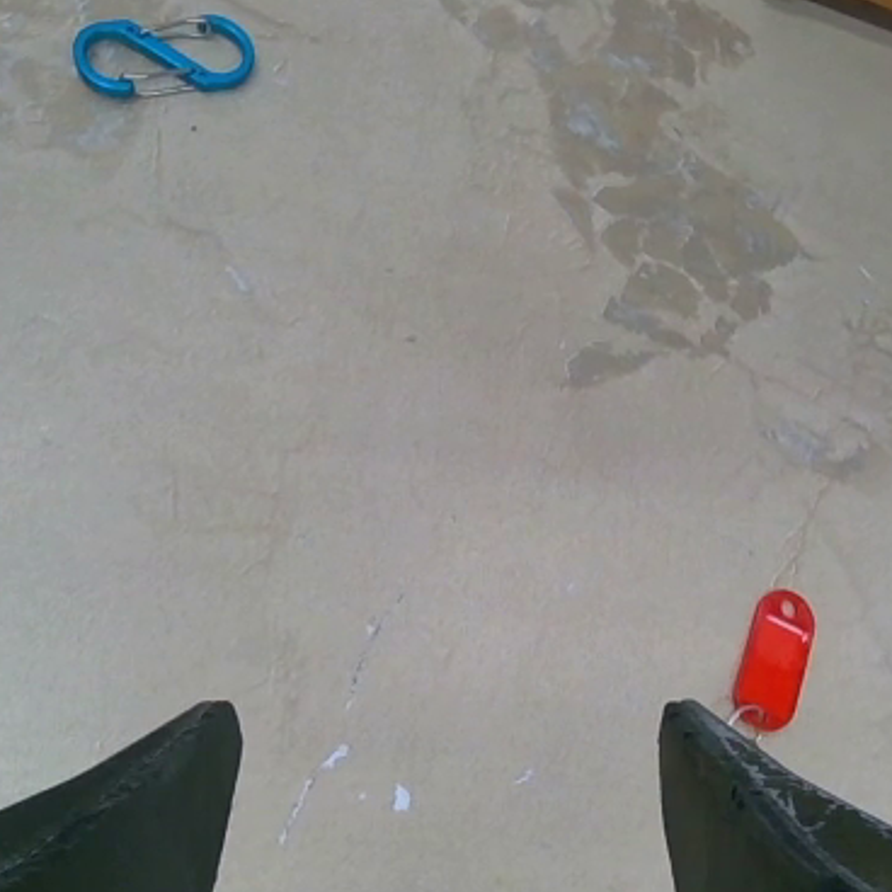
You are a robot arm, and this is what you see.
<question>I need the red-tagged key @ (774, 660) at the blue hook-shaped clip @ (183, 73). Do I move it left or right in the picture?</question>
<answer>left</answer>
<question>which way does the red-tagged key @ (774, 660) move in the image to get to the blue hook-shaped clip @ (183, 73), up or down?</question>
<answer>up</answer>
